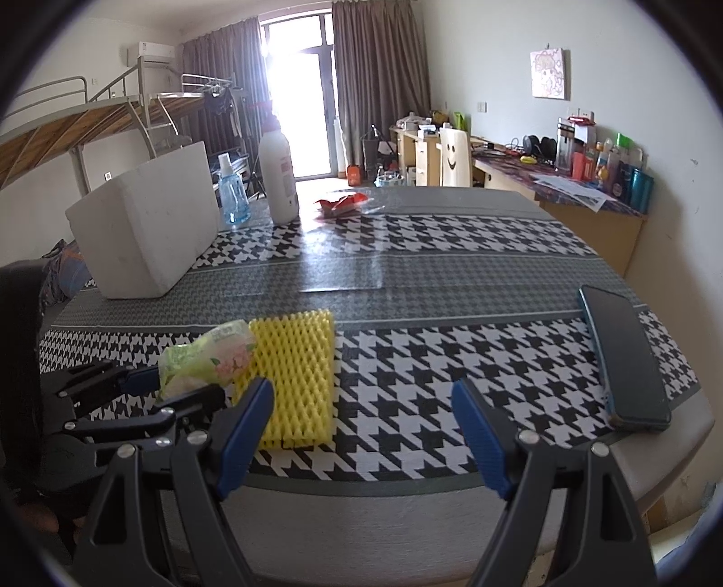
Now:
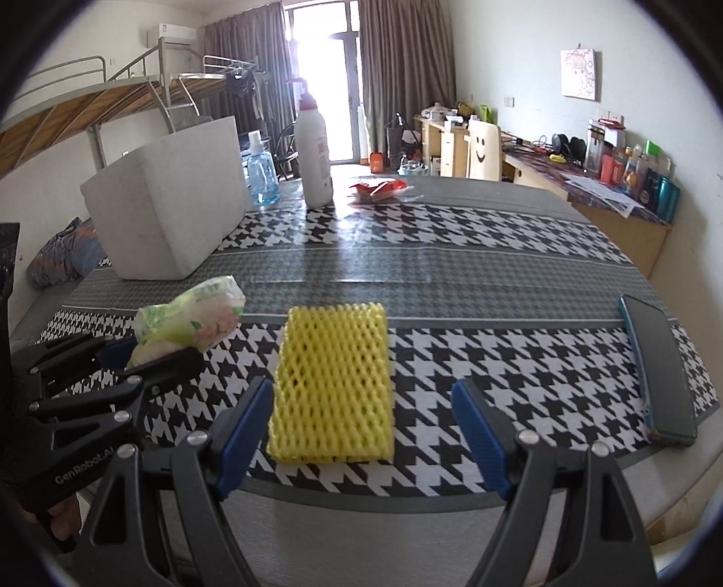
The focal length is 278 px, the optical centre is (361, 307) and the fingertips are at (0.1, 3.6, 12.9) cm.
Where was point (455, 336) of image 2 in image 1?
[399, 335]
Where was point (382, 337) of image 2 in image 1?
[327, 339]
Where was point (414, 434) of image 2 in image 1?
[355, 424]
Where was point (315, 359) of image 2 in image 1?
[268, 362]
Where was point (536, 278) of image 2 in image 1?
[489, 276]
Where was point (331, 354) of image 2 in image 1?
[282, 357]
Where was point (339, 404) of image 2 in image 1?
[285, 398]
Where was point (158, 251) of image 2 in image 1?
[138, 272]
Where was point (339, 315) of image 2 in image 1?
[291, 322]
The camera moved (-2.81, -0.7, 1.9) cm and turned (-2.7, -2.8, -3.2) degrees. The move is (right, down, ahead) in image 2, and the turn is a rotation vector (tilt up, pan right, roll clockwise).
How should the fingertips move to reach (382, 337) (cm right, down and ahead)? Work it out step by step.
Match in image 1: (327, 339)
Lens distortion: small
Without the rotation = (327, 339) rotated by (2.7, 2.8, 3.2) degrees = (339, 324)
Shift in x = 339 - 382 = -43 px
Pixels from centre = 339 - 361 = -22 px
Depth = (focal length * move right - pixels from centre * move ahead) / shift = (278 * (-2.81) - (-22) * 1.9) / (-43) = (-781.18 - (-41.8)) / (-43) = -739.38 / (-43) = 17.2 cm
Right of the camera = (x - centre x) * depth / focal length = (382 - 361) * 17.2 / 278 = 1.3 cm
Down from the camera = (y - centre y) * depth / focal length = (337 - 307) * 17.2 / 278 = 1.9 cm
From the fingertips = (right, down, depth) - fingertips = (1.3, 1.9, 17.2) - (0.1, 3.6, 12.9) = (1.2, -1.7, 4.3) cm
Between the fingers? no
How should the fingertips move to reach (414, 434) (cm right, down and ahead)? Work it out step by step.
Match in image 1: (355, 424)
Lens distortion: too large to triangulate
Estimated depth ~ 13.7 cm
Right of the camera ~ 2.8 cm
Down from the camera ~ 6.8 cm
From the fingertips = (right, down, depth) - fingertips = (2.8, 6.8, 13.7) - (0.1, 3.6, 12.9) = (2.7, 3.2, 0.8) cm
Between the fingers? no
